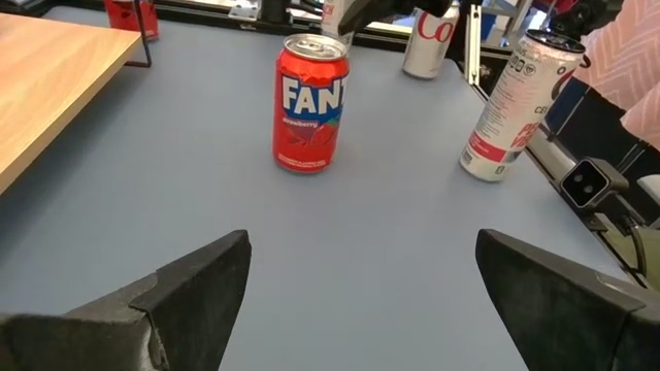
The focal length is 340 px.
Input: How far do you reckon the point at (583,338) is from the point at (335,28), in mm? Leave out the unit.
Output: 609
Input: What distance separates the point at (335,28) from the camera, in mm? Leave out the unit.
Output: 586
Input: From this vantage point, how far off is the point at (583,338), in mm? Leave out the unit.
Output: 67
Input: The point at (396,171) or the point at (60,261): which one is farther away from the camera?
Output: point at (396,171)
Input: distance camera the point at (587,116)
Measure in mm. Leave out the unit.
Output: 2535
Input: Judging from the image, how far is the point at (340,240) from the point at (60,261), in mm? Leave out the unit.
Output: 222
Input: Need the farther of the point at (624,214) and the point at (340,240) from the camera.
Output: point at (624,214)
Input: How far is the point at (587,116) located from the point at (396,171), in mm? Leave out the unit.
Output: 2889
